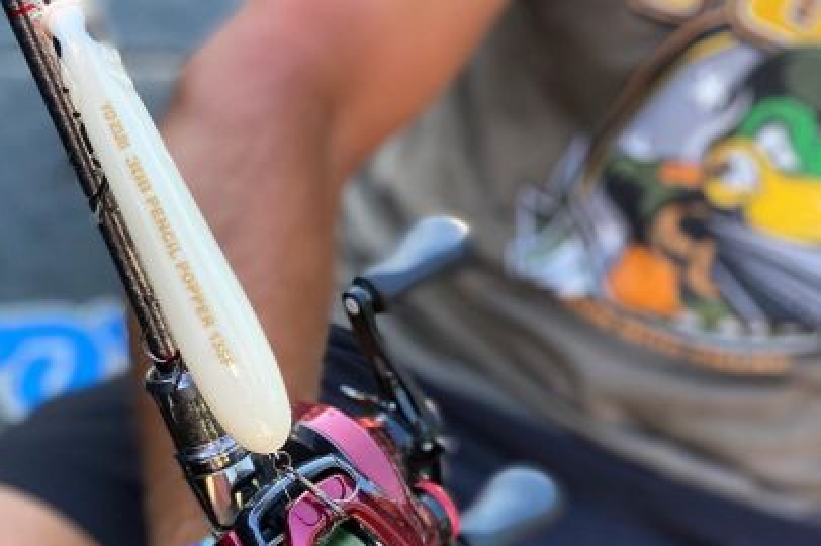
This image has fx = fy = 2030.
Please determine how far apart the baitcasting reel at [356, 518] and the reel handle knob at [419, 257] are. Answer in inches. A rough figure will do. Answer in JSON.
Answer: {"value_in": 3}
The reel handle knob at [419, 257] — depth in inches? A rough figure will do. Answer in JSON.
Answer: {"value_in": 20}
